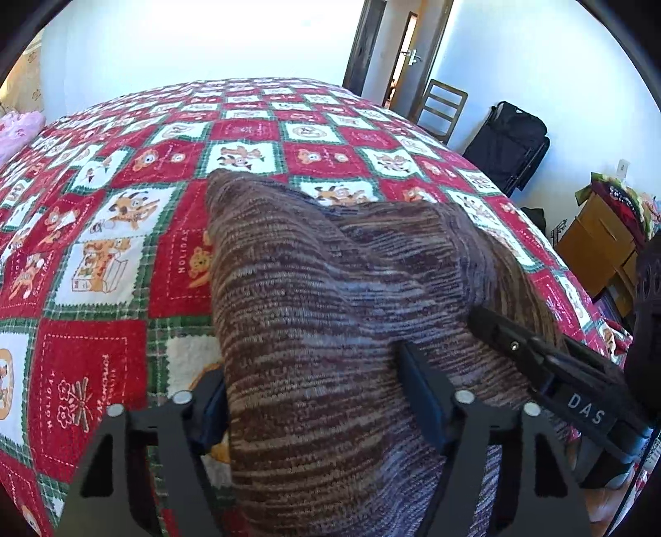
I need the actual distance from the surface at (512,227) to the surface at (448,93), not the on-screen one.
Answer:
77.6 inches.
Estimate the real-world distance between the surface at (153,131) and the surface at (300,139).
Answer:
8.8 inches.
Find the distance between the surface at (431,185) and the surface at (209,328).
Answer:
11.4 inches.
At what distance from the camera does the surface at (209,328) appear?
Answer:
4.7 inches.
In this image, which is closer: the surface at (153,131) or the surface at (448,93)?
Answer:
The surface at (153,131).
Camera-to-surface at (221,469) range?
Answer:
3.0 inches.
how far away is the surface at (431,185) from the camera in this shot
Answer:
11.0 inches.
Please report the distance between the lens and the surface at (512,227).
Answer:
10.6 inches.
